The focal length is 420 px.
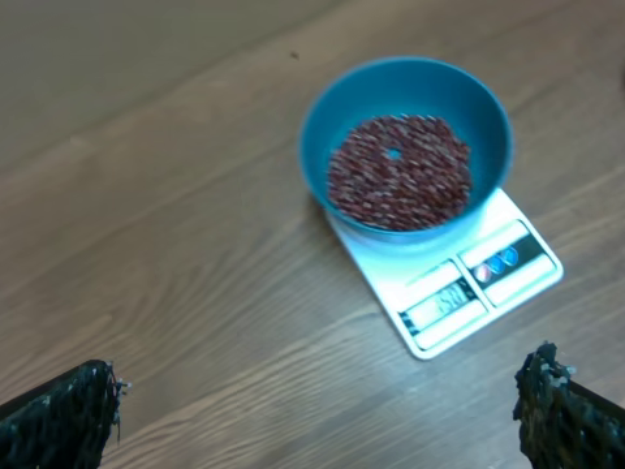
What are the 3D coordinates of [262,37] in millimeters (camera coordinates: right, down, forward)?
(-65, -257, 552)

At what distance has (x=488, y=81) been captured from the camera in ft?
1.535

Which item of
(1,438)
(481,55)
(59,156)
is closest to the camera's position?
(1,438)

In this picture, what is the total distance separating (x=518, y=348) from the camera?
35.6 cm

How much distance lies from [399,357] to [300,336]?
0.300 feet

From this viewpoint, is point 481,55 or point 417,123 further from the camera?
point 481,55

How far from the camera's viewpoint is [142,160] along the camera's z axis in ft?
1.665

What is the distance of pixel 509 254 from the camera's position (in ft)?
1.213

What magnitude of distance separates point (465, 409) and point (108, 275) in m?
0.373

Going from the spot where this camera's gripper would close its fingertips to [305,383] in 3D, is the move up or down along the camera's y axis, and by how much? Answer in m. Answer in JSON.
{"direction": "down", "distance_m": 0.098}

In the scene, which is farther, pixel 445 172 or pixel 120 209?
pixel 120 209

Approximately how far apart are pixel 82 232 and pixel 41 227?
2.22 inches

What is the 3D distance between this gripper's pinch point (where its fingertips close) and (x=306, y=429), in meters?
0.296

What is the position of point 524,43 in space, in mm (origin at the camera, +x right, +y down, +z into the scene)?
(245, -221, 481)

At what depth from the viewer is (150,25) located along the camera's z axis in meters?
0.600

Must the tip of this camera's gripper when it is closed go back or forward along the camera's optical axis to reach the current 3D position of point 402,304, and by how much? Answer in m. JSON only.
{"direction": "forward", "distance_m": 0.273}

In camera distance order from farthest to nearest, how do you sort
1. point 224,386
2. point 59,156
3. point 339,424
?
point 59,156 > point 224,386 > point 339,424

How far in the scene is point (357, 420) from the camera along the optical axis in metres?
0.356

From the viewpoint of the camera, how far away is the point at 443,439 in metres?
0.340

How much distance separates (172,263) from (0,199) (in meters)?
0.256

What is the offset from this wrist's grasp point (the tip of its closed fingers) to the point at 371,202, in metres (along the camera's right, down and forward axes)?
(0.051, -0.062, 0.276)

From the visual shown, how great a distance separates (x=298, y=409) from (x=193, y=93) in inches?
15.63

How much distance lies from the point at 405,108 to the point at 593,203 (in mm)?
200

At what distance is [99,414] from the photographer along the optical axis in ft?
0.298

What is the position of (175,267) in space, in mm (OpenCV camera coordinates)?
(-142, 35, 442)

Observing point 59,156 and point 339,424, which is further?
point 59,156

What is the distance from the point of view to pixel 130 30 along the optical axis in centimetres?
60.3
